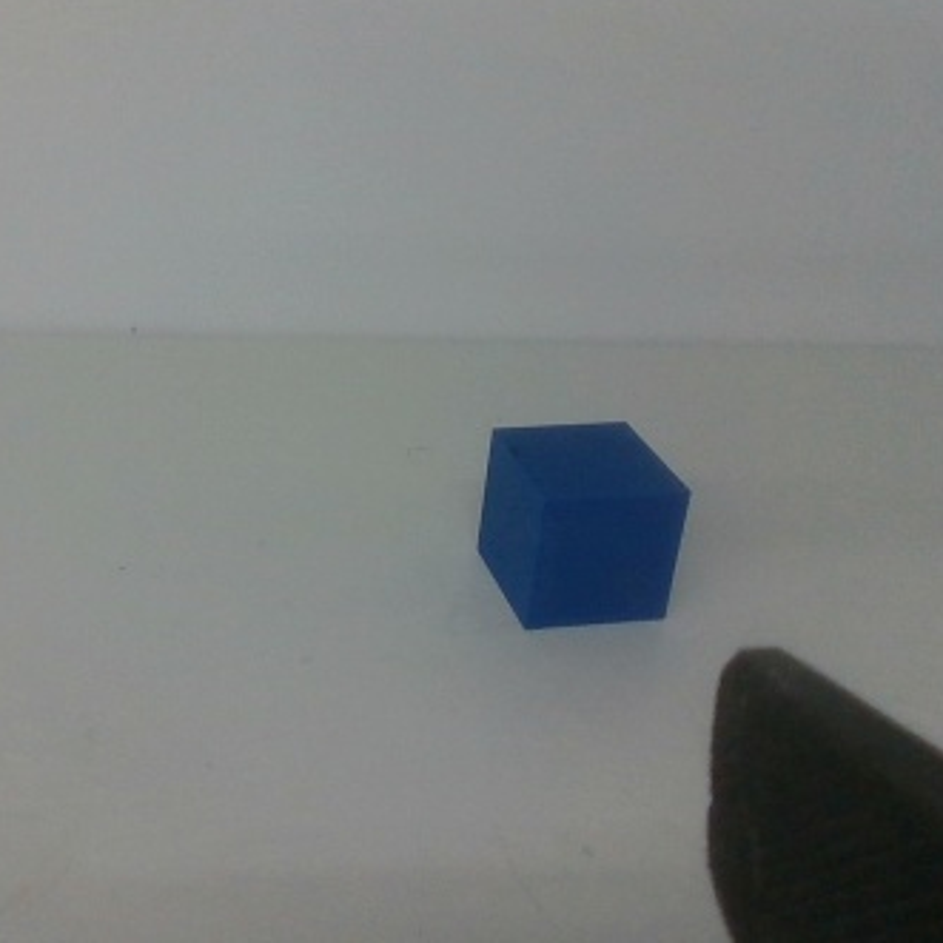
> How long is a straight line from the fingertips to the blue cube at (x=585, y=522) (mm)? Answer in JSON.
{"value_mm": 316}
